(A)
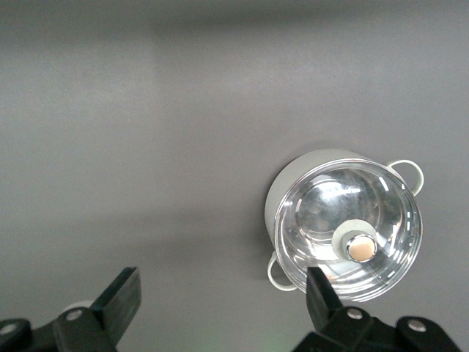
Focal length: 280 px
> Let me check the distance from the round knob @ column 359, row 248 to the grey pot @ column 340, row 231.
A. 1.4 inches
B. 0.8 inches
A. 1.4 inches
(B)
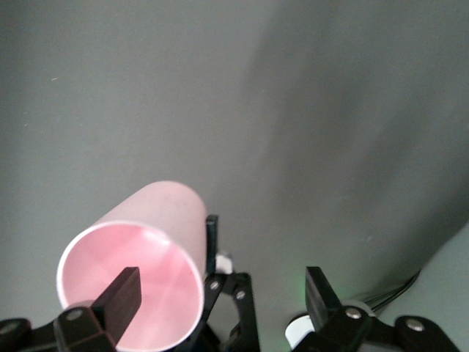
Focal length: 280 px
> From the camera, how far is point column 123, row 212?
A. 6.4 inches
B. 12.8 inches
A. 6.4 inches
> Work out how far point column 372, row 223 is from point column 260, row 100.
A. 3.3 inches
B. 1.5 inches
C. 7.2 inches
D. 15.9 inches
D. 15.9 inches
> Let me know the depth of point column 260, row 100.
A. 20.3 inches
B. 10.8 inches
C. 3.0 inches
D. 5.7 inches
A. 20.3 inches
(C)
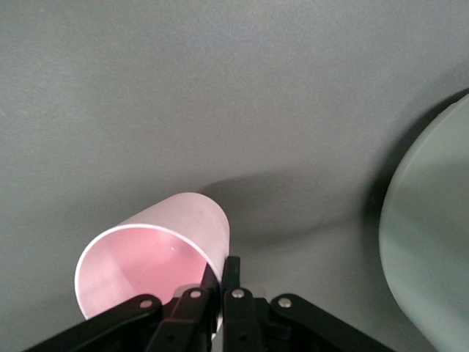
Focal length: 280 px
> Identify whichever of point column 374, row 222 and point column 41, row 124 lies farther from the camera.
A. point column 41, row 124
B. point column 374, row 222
B. point column 374, row 222
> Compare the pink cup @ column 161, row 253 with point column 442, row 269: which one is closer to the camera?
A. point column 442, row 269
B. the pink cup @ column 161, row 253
A. point column 442, row 269
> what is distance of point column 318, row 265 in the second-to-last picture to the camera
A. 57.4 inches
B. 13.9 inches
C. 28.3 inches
C. 28.3 inches
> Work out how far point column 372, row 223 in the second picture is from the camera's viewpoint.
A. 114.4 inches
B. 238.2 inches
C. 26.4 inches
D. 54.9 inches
C. 26.4 inches
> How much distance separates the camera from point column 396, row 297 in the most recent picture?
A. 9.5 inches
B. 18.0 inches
A. 9.5 inches
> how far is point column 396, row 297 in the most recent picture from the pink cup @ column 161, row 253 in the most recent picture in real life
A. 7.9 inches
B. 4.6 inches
A. 7.9 inches
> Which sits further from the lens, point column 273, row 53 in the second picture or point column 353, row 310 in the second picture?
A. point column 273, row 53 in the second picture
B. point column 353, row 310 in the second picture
A. point column 273, row 53 in the second picture
